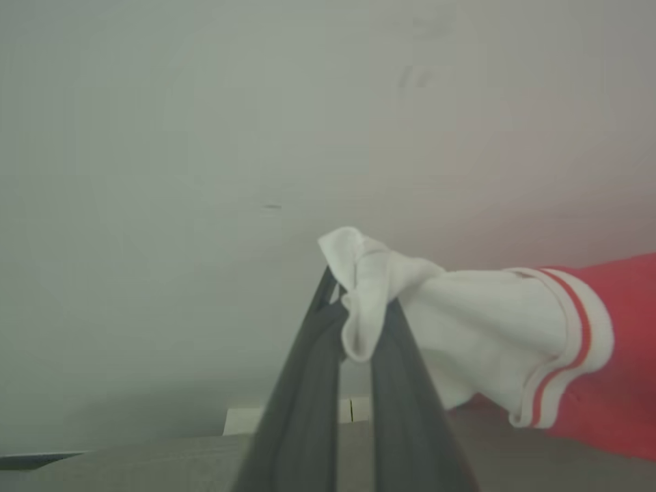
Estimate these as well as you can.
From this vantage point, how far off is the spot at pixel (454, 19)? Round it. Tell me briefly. Roughly 19 cm from the viewpoint.
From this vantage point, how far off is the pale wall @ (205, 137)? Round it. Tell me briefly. Roughly 25 cm from the viewpoint.
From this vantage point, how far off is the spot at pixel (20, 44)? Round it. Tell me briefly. Roughly 22 cm from the viewpoint.
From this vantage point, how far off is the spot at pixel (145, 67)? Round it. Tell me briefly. Roughly 22 cm from the viewpoint.
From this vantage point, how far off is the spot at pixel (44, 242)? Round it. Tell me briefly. Roughly 33 cm from the viewpoint.
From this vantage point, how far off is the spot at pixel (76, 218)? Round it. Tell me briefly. Roughly 31 cm from the viewpoint.
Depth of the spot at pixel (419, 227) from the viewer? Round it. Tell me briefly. 28 cm, roughly.
